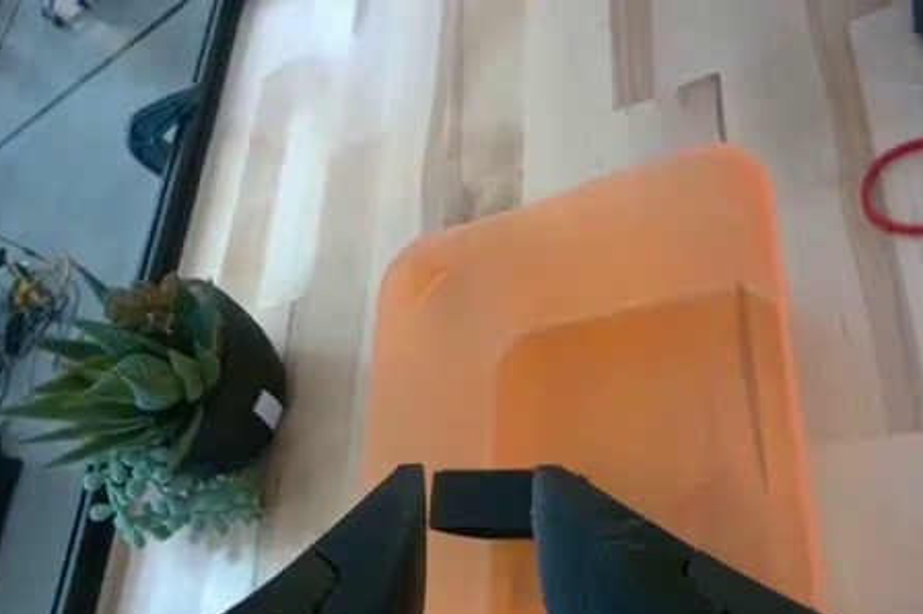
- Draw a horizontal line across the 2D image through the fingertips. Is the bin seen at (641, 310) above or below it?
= above
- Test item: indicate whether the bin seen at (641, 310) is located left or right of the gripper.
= right
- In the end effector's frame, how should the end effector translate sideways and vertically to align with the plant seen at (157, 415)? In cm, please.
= 12.1 to the left, 5.6 down
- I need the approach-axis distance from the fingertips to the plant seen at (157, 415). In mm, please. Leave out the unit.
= 162
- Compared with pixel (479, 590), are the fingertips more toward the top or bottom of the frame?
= top
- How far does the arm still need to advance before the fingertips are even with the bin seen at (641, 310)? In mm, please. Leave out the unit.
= 144
